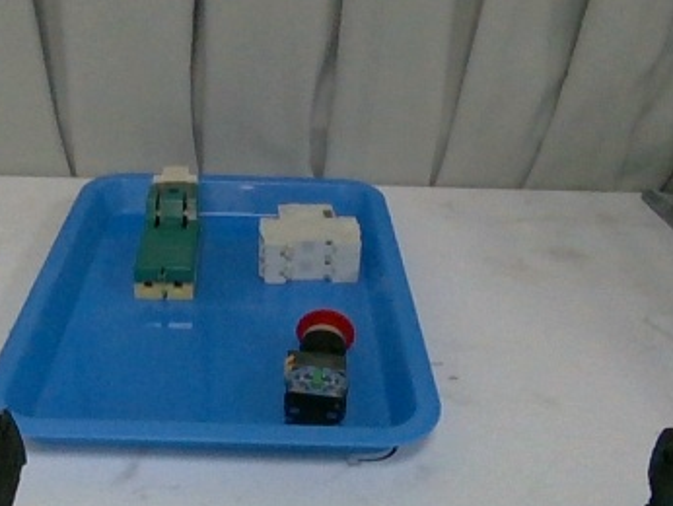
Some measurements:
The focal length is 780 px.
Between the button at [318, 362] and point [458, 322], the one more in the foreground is the button at [318, 362].
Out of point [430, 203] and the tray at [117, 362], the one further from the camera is point [430, 203].
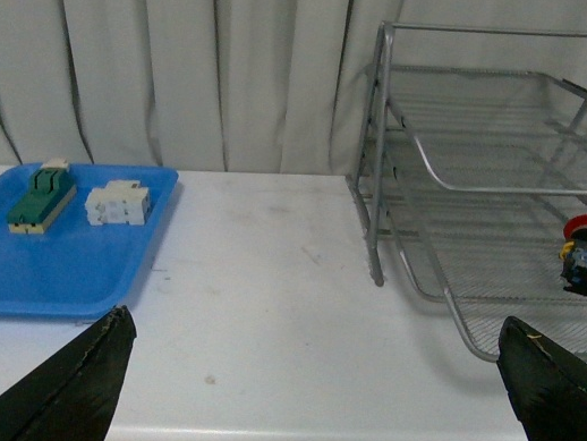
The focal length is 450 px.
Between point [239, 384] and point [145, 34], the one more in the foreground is point [239, 384].
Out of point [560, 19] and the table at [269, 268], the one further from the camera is point [560, 19].
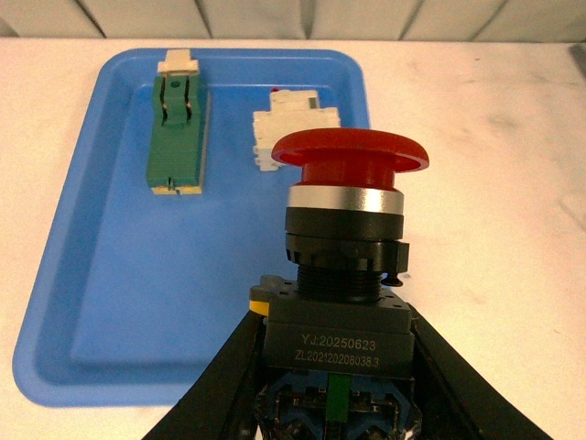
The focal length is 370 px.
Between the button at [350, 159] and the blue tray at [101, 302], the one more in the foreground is the button.
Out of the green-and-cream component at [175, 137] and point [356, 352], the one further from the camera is the green-and-cream component at [175, 137].
